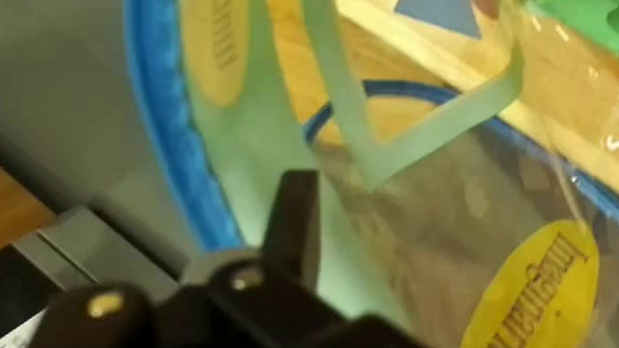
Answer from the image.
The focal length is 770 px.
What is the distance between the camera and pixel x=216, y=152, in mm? 227mm
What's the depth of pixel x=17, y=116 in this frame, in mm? 2940mm
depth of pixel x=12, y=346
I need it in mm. 2411mm
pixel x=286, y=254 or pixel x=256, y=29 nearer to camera Pixel x=286, y=254
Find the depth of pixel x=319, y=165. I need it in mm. 253mm
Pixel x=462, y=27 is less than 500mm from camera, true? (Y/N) Y
